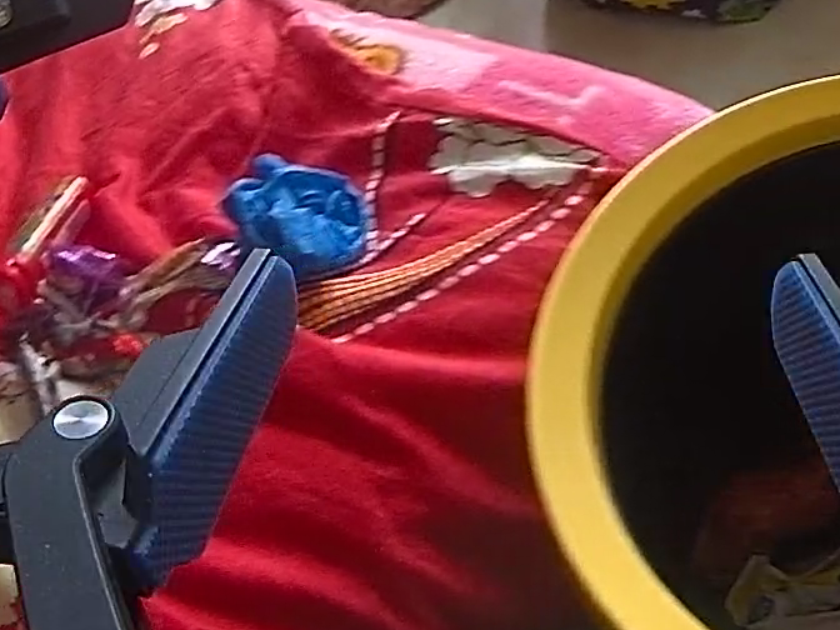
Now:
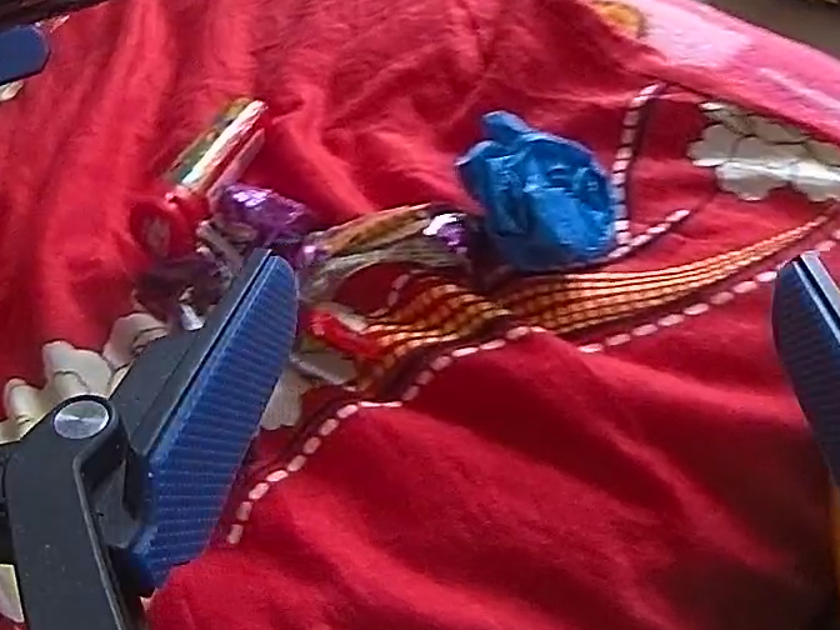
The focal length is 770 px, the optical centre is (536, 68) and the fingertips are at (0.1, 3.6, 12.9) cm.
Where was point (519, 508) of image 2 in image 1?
[288, 475]
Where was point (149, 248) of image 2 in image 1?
[2, 309]
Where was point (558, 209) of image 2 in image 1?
[301, 225]
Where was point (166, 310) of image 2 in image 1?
[17, 356]
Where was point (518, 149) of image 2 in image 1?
[269, 181]
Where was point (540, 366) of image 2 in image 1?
[293, 357]
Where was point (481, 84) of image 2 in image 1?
[261, 134]
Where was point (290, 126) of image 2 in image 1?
[111, 195]
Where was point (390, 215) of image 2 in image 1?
[176, 252]
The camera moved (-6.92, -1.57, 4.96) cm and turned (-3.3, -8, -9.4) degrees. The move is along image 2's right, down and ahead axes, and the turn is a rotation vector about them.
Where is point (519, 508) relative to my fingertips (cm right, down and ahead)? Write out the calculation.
Same point in image 1: (288, 475)
Lens distortion: too large to triangulate
Depth by eye: about 20.4 cm
Right of the camera: about -0.5 cm
Down from the camera: about 13.2 cm
Offset = (right, down, depth) - fingertips = (-0.5, 13.2, 20.4) - (0.1, 3.6, 12.9) = (-0.6, 9.6, 7.5) cm
Between the fingers? no
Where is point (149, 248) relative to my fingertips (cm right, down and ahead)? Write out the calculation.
Same point in image 1: (2, 309)
Lens distortion: too large to triangulate
Depth by eye: about 28.4 cm
Right of the camera: about -16.1 cm
Down from the camera: about 7.4 cm
Offset = (right, down, depth) - fingertips = (-16.1, 7.4, 28.4) - (0.1, 3.6, 12.9) = (-16.2, 3.8, 15.5) cm
Between the fingers? no
